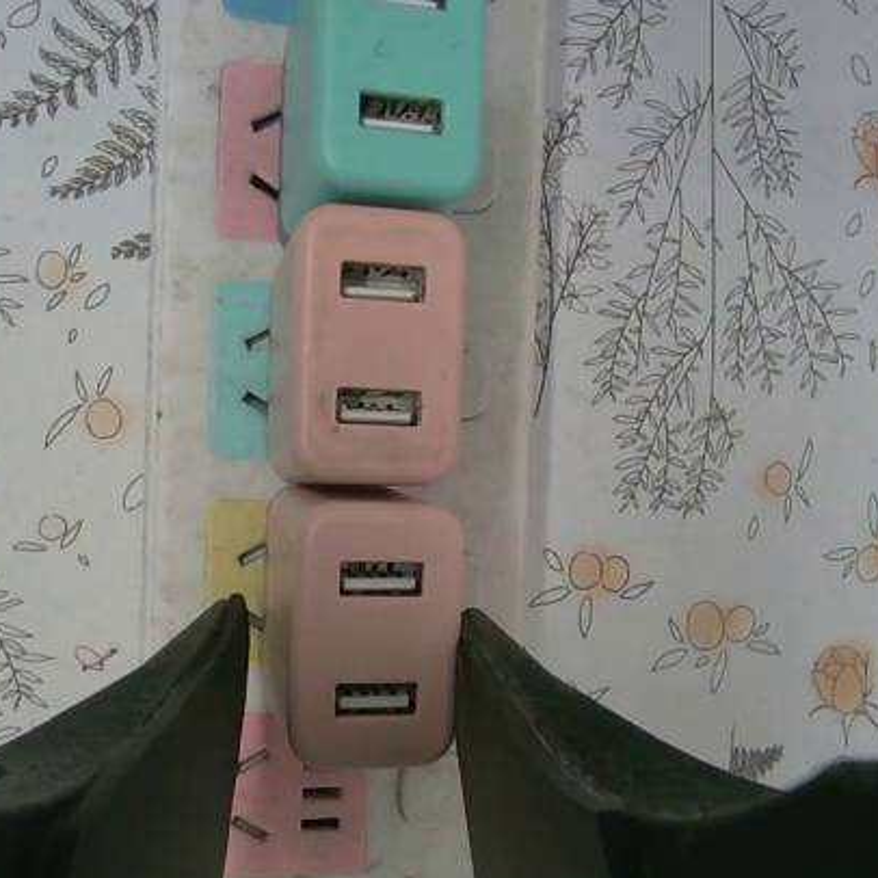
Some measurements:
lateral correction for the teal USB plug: Right by 0.005 metres
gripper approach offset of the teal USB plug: 0.045 metres
